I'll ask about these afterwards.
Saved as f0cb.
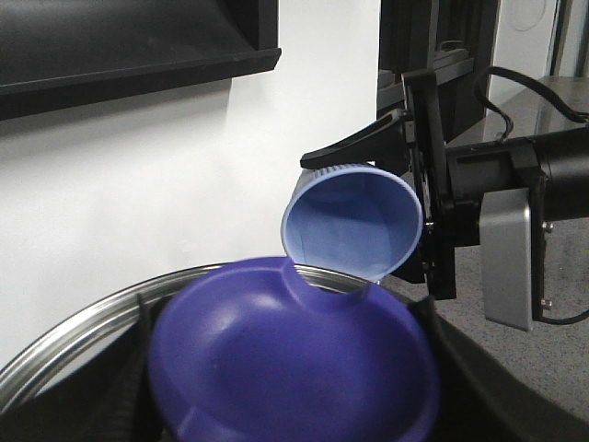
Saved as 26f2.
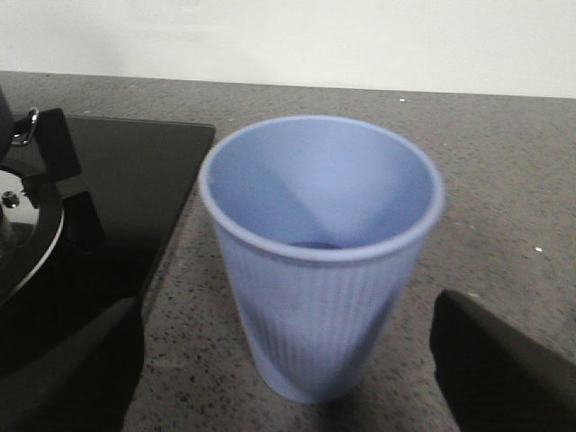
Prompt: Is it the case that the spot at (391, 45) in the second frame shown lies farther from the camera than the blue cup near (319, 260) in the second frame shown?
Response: Yes

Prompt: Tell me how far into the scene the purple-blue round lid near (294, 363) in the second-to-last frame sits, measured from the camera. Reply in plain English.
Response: By my estimate, the purple-blue round lid near (294, 363) in the second-to-last frame is 9.6 centimeters from the camera.

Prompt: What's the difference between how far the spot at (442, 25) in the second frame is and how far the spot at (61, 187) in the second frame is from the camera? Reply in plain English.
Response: The additional distance from the camera to the spot at (442, 25) in the second frame, beyond the spot at (61, 187) in the second frame, is 11.3 centimeters.

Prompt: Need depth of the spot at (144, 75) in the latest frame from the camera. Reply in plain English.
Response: The spot at (144, 75) in the latest frame has a depth from the camera of 47.8 centimeters.

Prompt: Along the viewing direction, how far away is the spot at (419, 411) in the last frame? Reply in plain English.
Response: The depth of the spot at (419, 411) in the last frame is 19.9 centimeters.

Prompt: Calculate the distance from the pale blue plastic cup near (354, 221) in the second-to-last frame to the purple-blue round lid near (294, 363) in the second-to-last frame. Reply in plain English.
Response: The Euclidean distance from the pale blue plastic cup near (354, 221) in the second-to-last frame to the purple-blue round lid near (294, 363) in the second-to-last frame measures 22.5 centimeters.

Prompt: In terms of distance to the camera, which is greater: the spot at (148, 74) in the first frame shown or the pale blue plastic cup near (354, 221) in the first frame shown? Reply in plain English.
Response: Between the pale blue plastic cup near (354, 221) in the first frame shown and the spot at (148, 74) in the first frame shown, the one that lies farther from the camera is the spot at (148, 74) in the first frame shown.

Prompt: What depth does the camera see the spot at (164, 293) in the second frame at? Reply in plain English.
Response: The camera sees the spot at (164, 293) in the second frame at a depth of 24.7 centimeters.

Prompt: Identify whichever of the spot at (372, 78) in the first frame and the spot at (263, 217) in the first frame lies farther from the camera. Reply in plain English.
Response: Measured from the camera, the farther of the spot at (372, 78) in the first frame and the spot at (263, 217) in the first frame is the spot at (372, 78) in the first frame.

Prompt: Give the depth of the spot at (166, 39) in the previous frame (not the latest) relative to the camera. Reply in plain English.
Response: The depth at the spot at (166, 39) in the previous frame (not the latest) is 40.5 centimeters.

